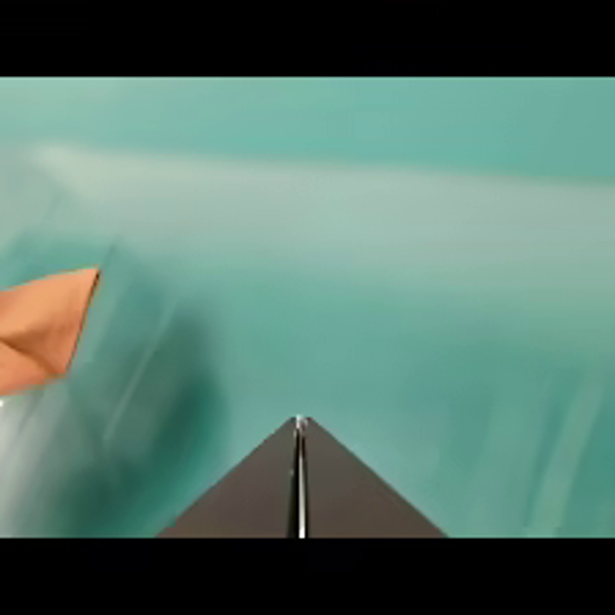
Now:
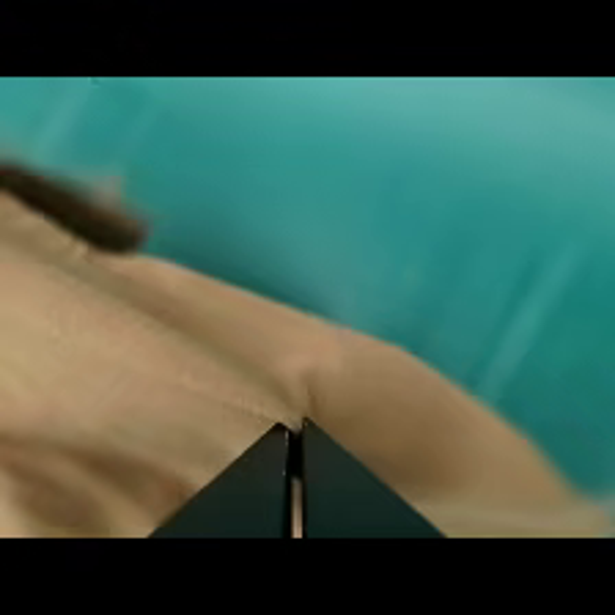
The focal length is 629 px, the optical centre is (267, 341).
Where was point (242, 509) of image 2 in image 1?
on the gripper
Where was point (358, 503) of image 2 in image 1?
on the gripper
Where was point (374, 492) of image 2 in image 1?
on the gripper
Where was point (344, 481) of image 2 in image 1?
on the gripper
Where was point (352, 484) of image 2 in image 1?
on the gripper
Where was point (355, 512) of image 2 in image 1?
on the gripper
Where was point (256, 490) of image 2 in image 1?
on the gripper
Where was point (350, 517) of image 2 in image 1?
on the gripper
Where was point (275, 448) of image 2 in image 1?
on the gripper
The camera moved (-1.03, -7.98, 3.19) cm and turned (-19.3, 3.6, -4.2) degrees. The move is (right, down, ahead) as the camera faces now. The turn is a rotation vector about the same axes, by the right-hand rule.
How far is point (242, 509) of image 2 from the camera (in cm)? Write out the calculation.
Match in image 1: it moves with the camera, so can't triangulate
Estimated depth ~ 11.3 cm
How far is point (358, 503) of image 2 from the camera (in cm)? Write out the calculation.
Match in image 1: it moves with the camera, so can't triangulate
Estimated depth ~ 11.5 cm
